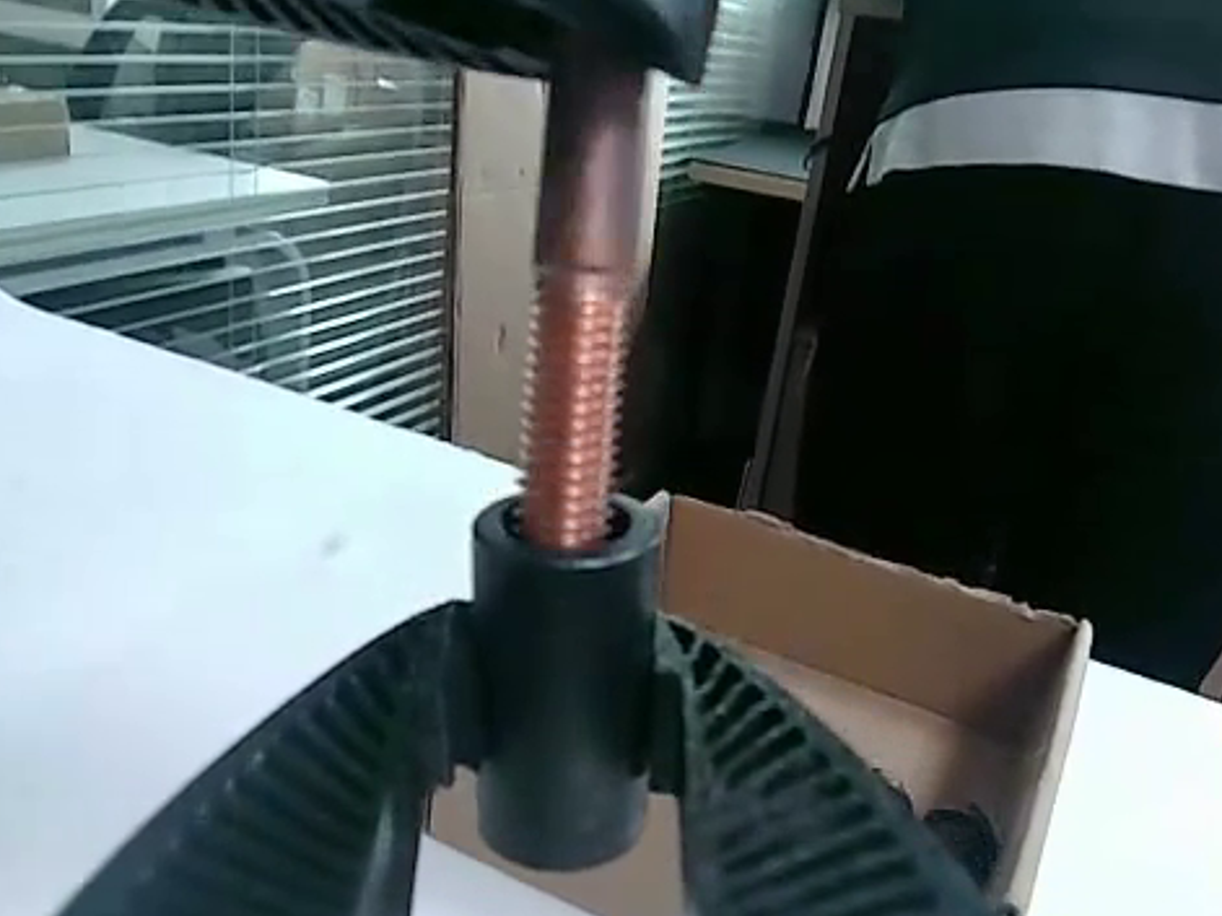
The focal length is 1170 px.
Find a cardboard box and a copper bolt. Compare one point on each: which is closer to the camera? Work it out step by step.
Cardboard box: at (948, 681), depth ≈ 40.3 cm
Copper bolt: at (595, 102), depth ≈ 11.6 cm
Comparison: 11.6 < 40.3
Answer: copper bolt
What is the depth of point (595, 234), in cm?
12.0
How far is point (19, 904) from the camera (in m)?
0.288
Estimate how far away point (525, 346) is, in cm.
130.2
